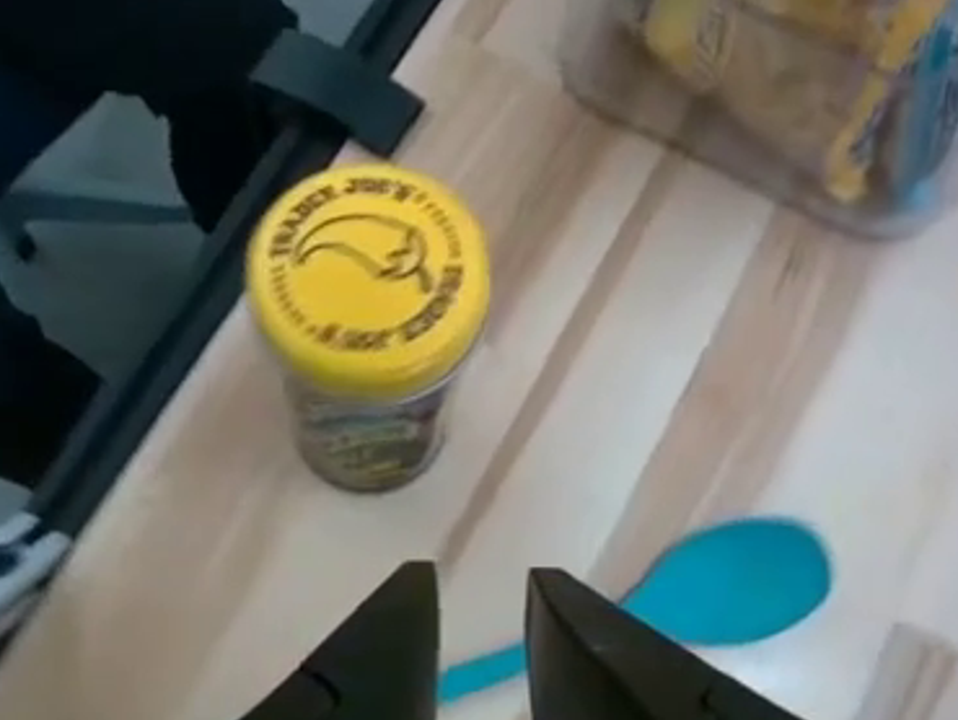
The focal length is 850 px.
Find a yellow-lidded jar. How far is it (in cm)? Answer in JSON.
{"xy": [368, 249], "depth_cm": 16.5}
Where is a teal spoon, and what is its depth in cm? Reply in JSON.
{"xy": [736, 584], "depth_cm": 25.0}
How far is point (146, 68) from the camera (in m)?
0.589
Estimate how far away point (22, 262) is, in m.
1.061
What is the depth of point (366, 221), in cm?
16.7
